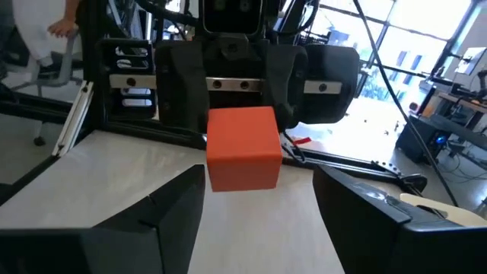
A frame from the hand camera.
<question>How far is the block at pixel (244, 154) laterally from where the fingertips are? Use cm. Count left as positive.</question>
<answer>1.0</answer>
<question>Is the block at pixel (244, 154) higher or lower than the gripper's aim point in the wrist camera, and by what distance? Use cm. Positive means up.</question>
<answer>1.4</answer>
